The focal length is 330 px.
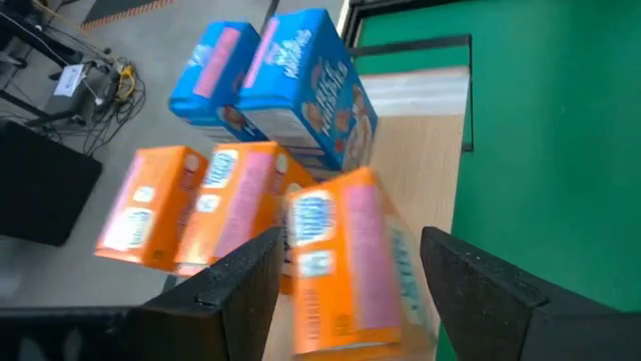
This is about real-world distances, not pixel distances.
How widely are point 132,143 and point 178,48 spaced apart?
840 mm

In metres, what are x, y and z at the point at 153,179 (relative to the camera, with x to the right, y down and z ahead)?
(-0.100, -0.002, 0.190)

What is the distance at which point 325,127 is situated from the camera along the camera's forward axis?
207mm

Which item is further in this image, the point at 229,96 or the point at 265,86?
the point at 229,96

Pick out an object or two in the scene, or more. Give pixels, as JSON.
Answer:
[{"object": "orange box", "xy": [345, 271]}]

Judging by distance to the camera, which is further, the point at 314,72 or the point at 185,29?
the point at 185,29

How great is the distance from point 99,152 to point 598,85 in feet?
8.954

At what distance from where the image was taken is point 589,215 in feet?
1.064

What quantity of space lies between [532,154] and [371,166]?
0.219 meters

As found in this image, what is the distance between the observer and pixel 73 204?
2.043 metres

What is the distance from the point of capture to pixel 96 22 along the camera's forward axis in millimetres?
3325

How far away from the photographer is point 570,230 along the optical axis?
0.326 metres

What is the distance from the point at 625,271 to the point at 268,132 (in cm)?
34.6

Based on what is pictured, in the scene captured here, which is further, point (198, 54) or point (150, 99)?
point (150, 99)

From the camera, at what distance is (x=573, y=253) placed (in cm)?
31.7

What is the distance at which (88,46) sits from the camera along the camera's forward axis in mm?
2881

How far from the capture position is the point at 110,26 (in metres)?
3.158

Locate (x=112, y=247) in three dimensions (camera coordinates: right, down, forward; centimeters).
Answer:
(-11.8, 3.6, 18.0)
